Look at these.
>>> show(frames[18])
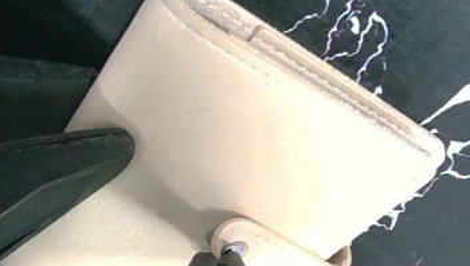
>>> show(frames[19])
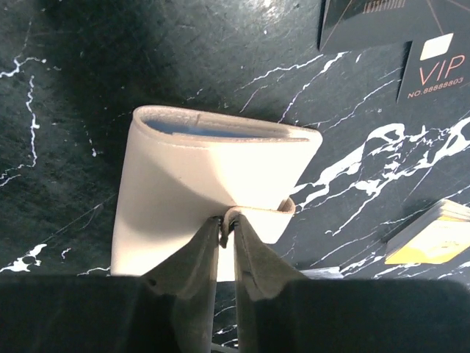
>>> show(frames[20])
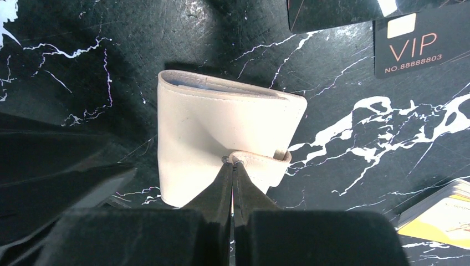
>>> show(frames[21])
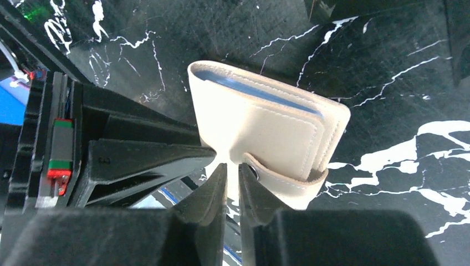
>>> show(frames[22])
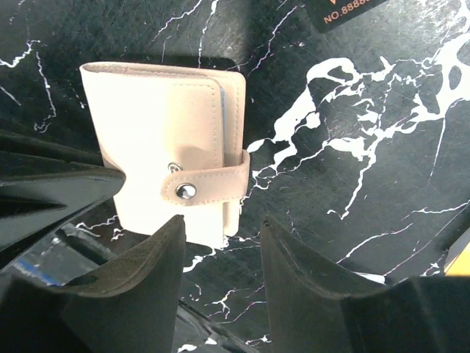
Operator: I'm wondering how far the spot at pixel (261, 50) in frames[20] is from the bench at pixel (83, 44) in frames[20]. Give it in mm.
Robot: 92 mm
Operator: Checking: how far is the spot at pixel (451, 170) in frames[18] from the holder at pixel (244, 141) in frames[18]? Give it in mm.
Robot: 58 mm
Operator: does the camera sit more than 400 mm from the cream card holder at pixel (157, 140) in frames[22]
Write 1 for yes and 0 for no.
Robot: 0
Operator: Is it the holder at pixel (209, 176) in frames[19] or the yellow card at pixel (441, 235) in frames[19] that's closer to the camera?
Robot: the holder
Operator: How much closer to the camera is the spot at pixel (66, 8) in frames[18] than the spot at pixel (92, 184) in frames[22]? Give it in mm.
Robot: 39 mm
